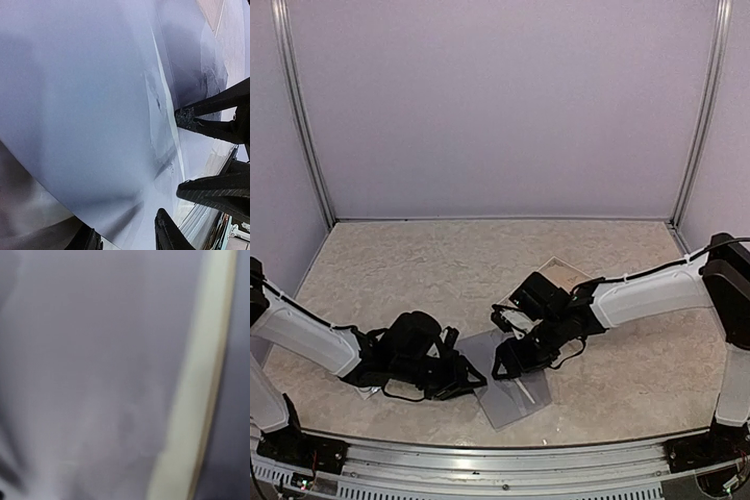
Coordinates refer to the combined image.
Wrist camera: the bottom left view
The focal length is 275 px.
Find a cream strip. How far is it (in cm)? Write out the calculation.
Pixel: (196, 411)
Opposite edges: (180, 376), (218, 385)
Span in pixels = √((218 - 180)² + (385 - 376)²) = 39 px
True span ≈ 1.3 cm
Distance from the camera = focal length × true span / span in pixels = 275 × 1.3 / 39 = 9.2 cm
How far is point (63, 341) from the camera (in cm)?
11.1
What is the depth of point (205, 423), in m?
0.088
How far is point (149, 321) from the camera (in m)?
0.093
